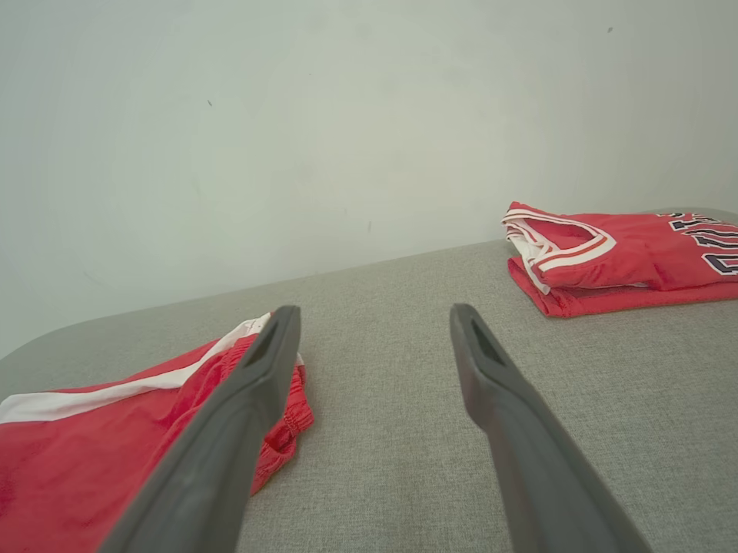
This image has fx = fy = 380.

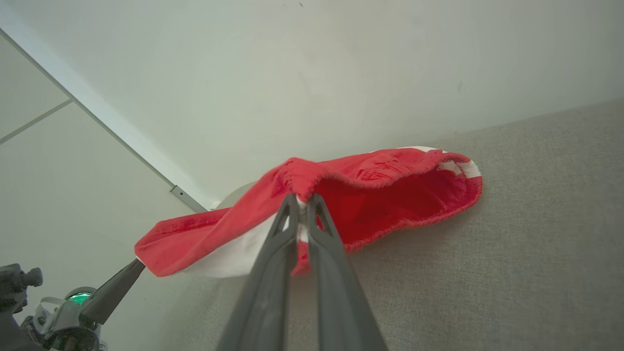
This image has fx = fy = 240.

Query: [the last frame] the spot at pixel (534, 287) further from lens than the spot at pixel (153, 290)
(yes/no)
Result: no
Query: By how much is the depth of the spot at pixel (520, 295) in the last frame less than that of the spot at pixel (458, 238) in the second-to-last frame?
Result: 472 mm
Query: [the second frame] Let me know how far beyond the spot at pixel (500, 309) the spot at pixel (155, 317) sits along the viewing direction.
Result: ~180 mm
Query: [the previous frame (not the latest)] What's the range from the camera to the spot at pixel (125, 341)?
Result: ~446 mm
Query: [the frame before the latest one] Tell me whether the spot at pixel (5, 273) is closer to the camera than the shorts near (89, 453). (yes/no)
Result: no
